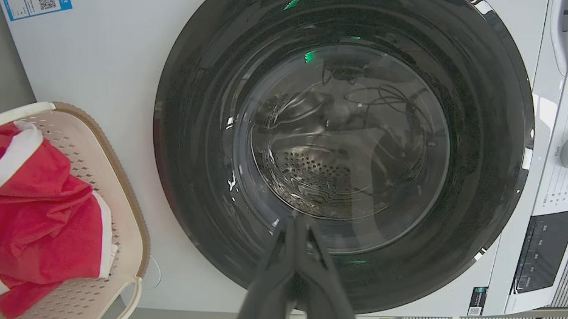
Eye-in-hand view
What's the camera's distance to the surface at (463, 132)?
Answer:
32.3 centimeters
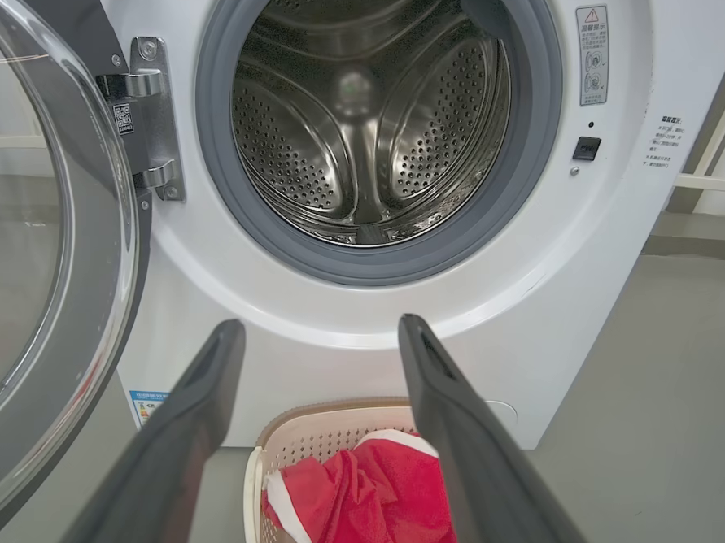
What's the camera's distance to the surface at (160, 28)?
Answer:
26.9 centimeters
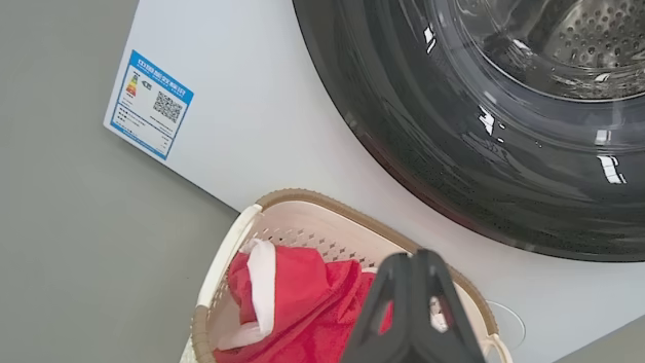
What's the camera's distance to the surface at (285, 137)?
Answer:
48.2 centimeters
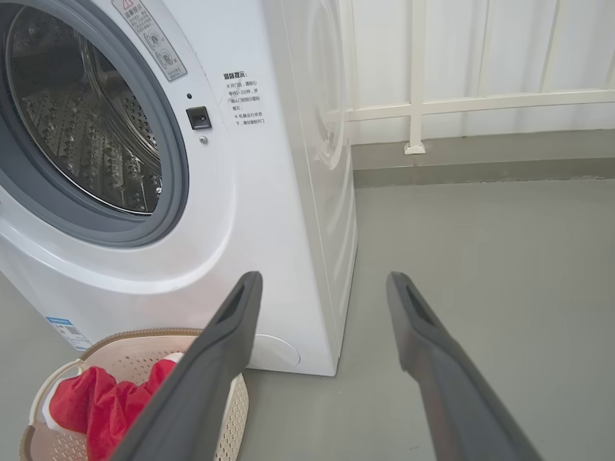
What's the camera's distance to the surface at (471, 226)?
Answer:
77.7 centimeters
